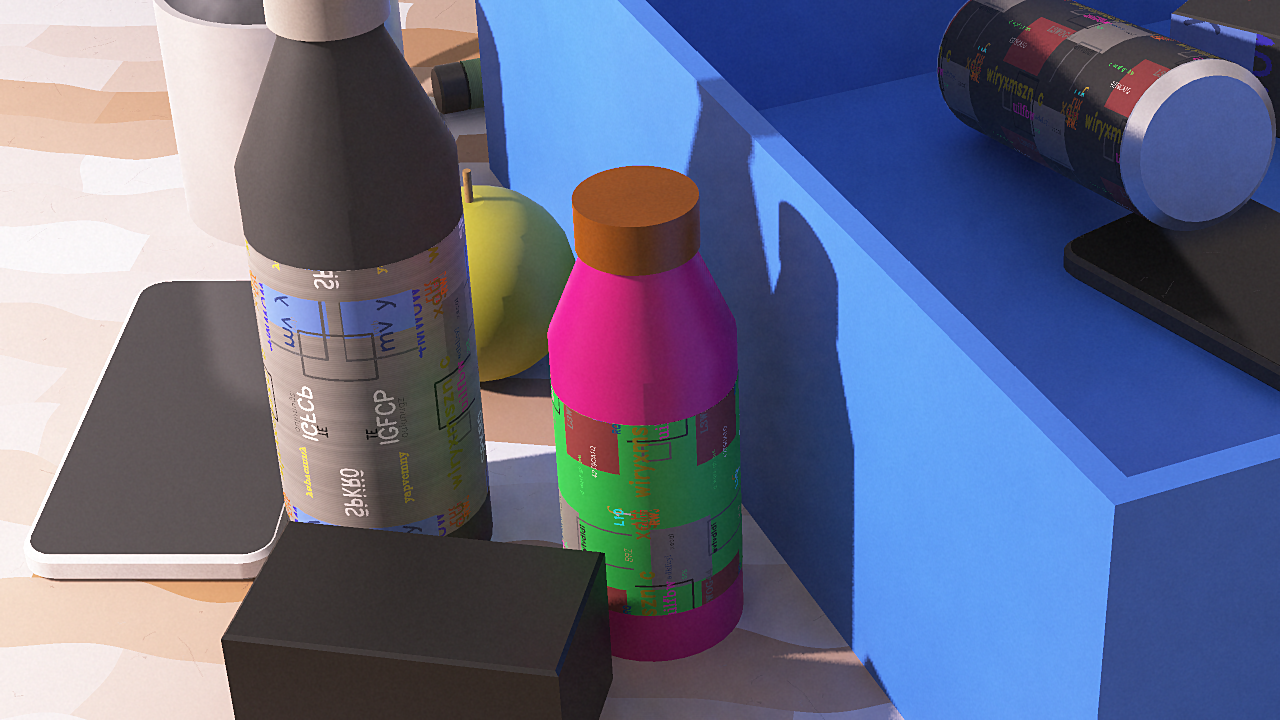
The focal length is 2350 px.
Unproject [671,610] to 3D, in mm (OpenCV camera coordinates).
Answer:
(8, 63, 591)

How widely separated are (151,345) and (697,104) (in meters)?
0.208

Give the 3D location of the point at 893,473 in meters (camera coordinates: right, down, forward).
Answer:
(0.059, 0.026, 0.547)

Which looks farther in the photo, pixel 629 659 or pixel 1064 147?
pixel 1064 147

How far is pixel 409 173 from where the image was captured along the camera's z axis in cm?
56.8

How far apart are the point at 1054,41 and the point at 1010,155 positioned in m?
0.071

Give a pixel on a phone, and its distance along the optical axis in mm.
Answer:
(170, 449), 675 mm

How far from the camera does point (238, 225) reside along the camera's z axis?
0.785 meters

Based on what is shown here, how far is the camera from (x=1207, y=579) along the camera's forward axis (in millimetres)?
468

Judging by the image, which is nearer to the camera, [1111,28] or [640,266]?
[640,266]

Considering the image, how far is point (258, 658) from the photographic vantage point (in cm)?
55.1

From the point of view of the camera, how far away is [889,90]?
85.9cm

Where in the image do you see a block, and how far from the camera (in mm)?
[419, 630], 548 mm

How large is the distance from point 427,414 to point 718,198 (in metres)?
0.094

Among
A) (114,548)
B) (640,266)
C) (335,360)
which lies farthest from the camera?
(114,548)

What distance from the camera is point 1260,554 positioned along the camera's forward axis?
47.0 centimetres

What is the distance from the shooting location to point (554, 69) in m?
0.725

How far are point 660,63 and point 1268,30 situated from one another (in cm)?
27.1

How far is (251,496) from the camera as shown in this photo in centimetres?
65.4
